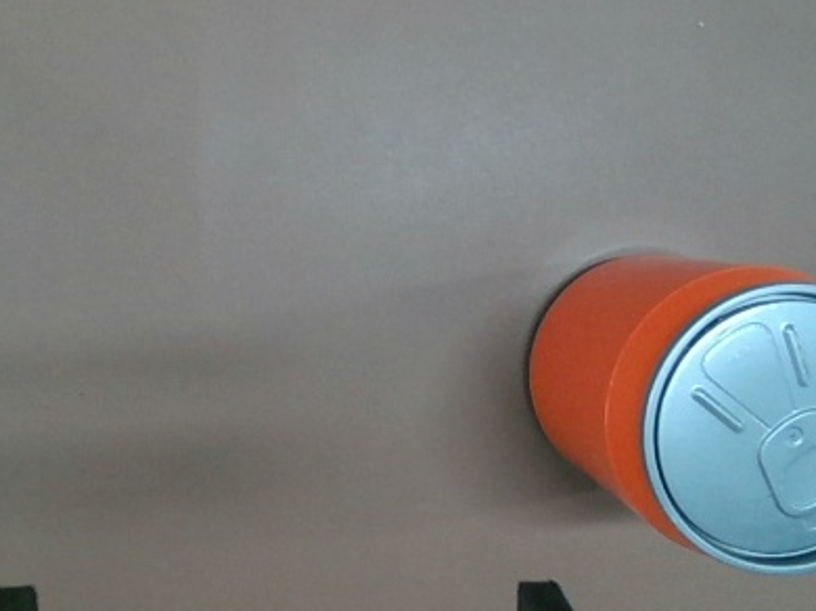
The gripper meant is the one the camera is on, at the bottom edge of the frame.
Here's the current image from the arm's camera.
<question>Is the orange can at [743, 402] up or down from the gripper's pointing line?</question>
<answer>down</answer>
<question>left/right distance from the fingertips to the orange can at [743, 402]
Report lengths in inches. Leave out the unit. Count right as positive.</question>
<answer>9.6</answer>
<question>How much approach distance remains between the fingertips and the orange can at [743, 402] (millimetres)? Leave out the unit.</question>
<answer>285</answer>
